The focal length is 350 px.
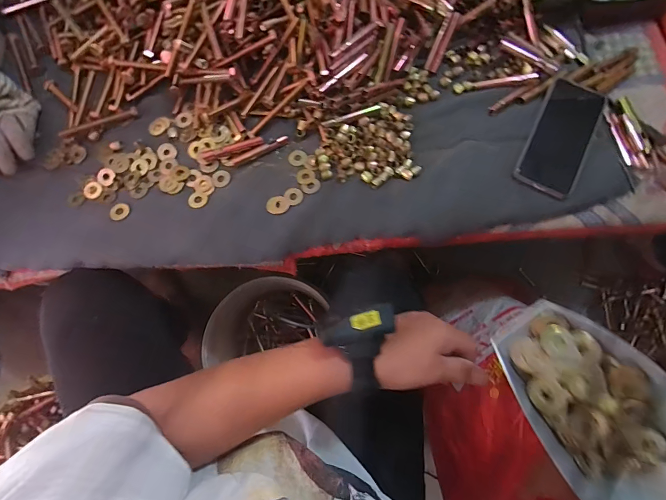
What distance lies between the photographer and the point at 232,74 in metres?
0.449

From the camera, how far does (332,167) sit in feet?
1.539

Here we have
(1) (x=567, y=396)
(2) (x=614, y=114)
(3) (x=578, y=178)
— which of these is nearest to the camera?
(1) (x=567, y=396)

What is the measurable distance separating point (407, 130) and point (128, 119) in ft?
1.298

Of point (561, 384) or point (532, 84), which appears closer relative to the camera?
point (561, 384)

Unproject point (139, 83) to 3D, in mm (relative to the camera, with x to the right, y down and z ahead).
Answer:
(-275, -237, 492)

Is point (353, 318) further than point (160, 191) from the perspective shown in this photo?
No

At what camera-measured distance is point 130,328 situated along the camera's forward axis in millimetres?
524

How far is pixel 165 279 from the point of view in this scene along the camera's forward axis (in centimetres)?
87.3

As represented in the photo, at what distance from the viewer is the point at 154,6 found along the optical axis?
1.581 feet

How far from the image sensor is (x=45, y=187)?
0.474 meters

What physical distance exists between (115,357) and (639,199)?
769mm

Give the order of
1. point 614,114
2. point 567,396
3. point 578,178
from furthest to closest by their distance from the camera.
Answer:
1. point 614,114
2. point 578,178
3. point 567,396

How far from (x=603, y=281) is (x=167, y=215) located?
1001mm

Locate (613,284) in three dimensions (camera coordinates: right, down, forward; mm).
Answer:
(697, 87, 858)

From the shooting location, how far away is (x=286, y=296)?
782 millimetres

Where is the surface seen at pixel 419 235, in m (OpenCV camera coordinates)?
(0.115, -0.019, 0.459)

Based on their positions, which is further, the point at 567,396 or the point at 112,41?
the point at 112,41

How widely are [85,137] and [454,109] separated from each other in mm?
522

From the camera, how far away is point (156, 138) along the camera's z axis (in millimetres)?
484

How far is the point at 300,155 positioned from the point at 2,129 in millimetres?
400

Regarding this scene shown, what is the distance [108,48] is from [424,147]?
462 mm

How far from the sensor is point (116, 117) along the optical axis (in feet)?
1.611
